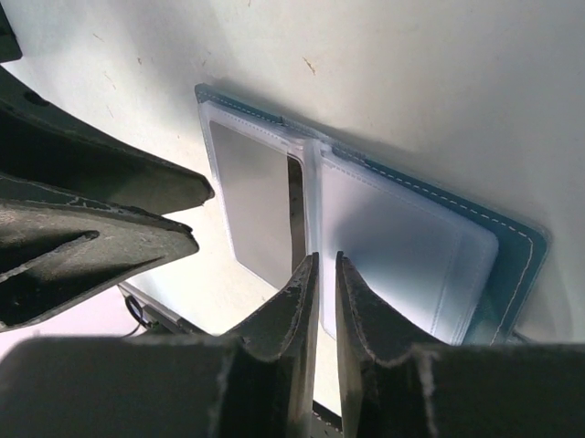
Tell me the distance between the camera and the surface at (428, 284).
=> Roughly 12.5 cm.
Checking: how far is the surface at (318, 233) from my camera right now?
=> It's about 15.9 cm away.
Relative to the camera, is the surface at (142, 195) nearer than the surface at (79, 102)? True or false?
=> True
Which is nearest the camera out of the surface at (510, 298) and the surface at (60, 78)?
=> The surface at (510, 298) is closer.
